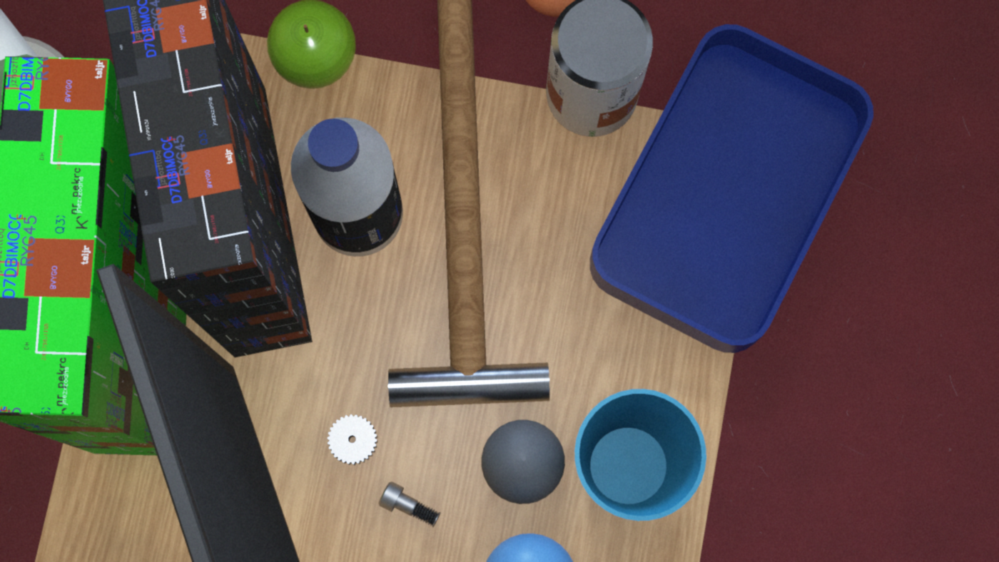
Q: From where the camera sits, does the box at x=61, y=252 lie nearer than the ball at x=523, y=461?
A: Yes
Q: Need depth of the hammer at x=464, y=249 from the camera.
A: Close to 115.6 cm.
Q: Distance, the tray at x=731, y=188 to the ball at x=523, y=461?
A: They're about 25.4 cm apart.
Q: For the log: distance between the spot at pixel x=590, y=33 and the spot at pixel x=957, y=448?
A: It's about 38.6 cm.
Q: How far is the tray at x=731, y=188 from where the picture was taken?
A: Maybe 118.8 cm.
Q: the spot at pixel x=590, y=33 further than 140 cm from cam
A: No
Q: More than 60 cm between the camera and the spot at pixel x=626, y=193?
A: Yes
